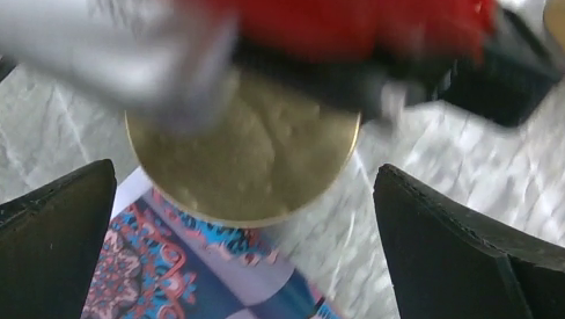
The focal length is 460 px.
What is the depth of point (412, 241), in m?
0.111
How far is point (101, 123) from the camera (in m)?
0.227
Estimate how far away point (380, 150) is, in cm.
22.2
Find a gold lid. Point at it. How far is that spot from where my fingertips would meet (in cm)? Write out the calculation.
Where the fingertips would meet: pixel (240, 173), depth ~ 14.9 cm
Gold lid: pixel (279, 147), depth ~ 15.3 cm
Forward = object depth - fingertip depth = 15.3 - 14.9 = 0.4 cm
Right of the fingertips ~ 1.3 cm
Down from the fingertips ~ -0.8 cm
Straight-line distance = sqrt(forward**2 + right**2 + down**2) = sqrt(0.4**2 + 1.3**2 + (-0.8)**2) = 1.6 cm
